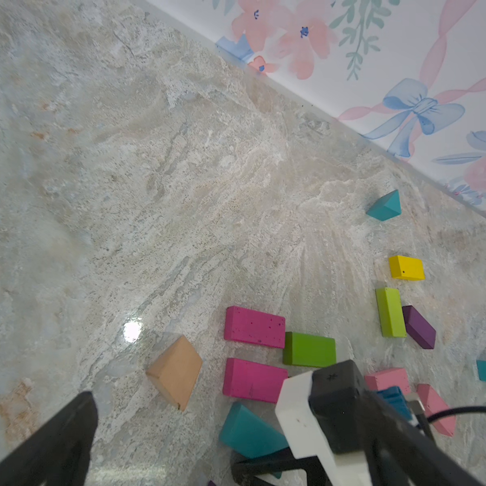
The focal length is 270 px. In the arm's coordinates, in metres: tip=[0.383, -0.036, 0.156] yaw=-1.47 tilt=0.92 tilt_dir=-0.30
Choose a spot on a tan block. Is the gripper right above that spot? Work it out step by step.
Tan block: pixel (173, 373)
Spot straight below the gripper: (157, 380)
Error right in the picture ≈ 0.012 m
Error up in the picture ≈ 0.004 m
Picture right, in the arm's axes = (cos(yaw), sin(yaw)) = (cos(-1.47), sin(-1.47)) = (0.101, -0.995)
Picture up, in the arm's axes = (-sin(yaw), cos(yaw)) = (0.995, 0.101)
Move = error right × picture right + error up × picture up = 0.012 × (0.101, -0.995) + 0.004 × (0.995, 0.101) = (0.005, -0.012) m
New position = tip + move = (0.383, -0.036) + (0.005, -0.012) = (0.388, -0.048) m
Length of the move = √(0.005² + (-0.012)²) = 0.013 m
Lined up (within 0.02 m)? 0.013 < 0.02, so yes
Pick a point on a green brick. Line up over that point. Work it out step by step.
Green brick: pixel (308, 350)
Spot straight below the gripper: (157, 380)
Error right in the picture ≈ 0.158 m
Error up in the picture ≈ 0.018 m
Picture right, in the arm's axes = (cos(yaw), sin(yaw)) = (cos(-1.47), sin(-1.47)) = (0.101, -0.995)
Picture up, in the arm's axes = (-sin(yaw), cos(yaw)) = (0.995, 0.101)
Move = error right × picture right + error up × picture up = 0.158 × (0.101, -0.995) + 0.018 × (0.995, 0.101) = (0.034, -0.155) m
New position = tip + move = (0.383, -0.036) + (0.034, -0.155) = (0.417, -0.191) m
Length of the move = √(0.034² + (-0.155)²) = 0.159 m
Lined up to begin with (within 0.02 m)? 0.159 ≥ 0.02, so no
